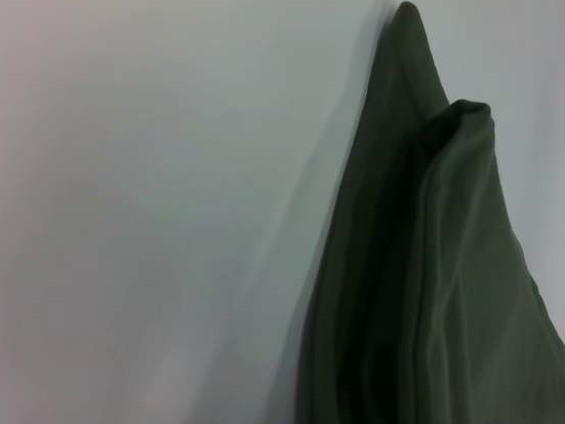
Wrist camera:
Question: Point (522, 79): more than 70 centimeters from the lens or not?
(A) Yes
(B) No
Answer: B

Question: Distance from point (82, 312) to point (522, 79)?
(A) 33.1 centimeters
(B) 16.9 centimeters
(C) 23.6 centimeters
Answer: A

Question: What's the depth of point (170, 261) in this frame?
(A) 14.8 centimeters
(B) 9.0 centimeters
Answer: A

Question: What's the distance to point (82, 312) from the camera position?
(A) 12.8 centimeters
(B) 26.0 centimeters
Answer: A

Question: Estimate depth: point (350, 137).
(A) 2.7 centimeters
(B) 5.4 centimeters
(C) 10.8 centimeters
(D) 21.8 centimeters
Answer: D

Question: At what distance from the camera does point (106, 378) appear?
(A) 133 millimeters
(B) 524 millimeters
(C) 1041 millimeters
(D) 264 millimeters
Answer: A

